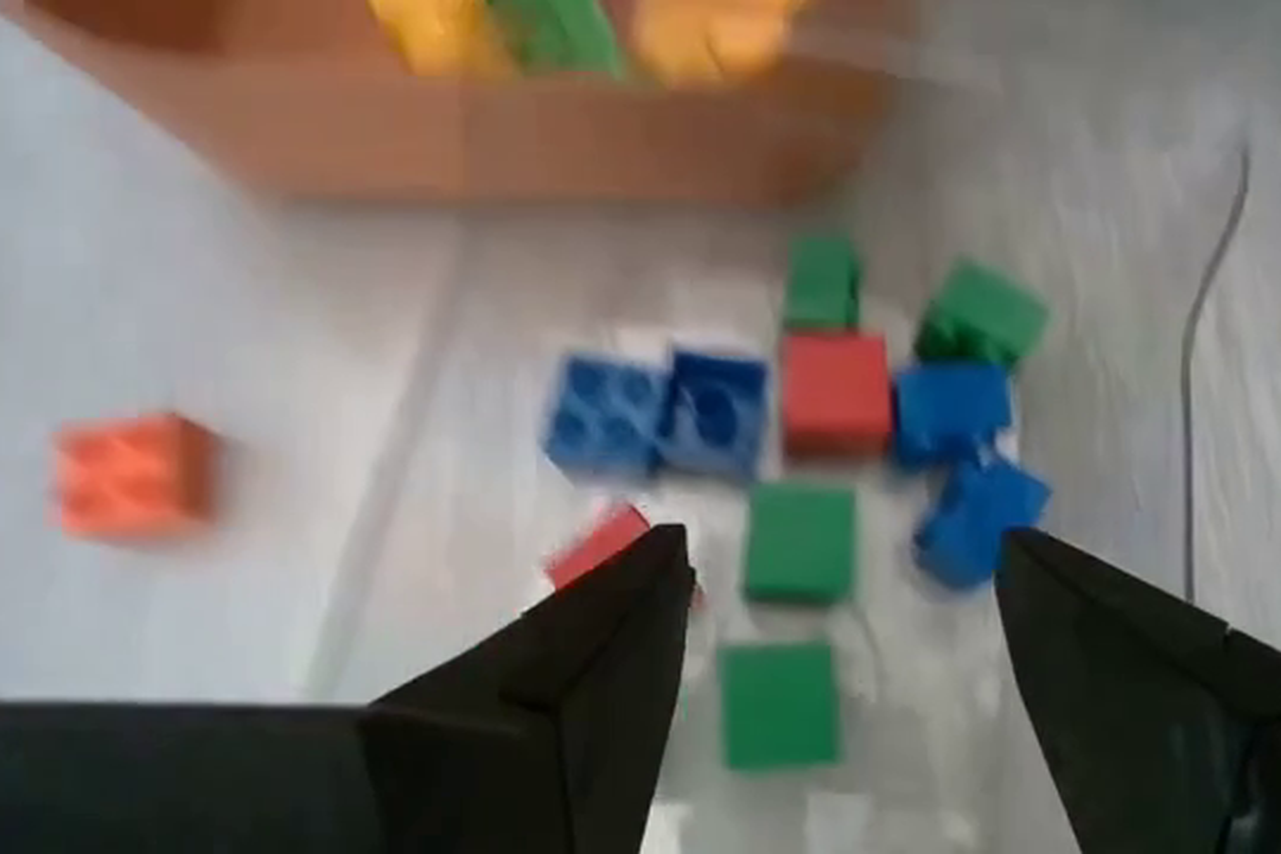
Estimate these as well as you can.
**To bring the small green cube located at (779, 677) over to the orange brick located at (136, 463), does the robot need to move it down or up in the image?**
up

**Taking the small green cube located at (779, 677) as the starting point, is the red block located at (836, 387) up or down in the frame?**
up

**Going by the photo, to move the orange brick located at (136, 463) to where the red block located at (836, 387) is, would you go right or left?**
right

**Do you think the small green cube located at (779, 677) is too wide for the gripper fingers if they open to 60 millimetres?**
no

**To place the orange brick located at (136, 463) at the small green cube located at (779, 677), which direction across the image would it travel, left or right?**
right

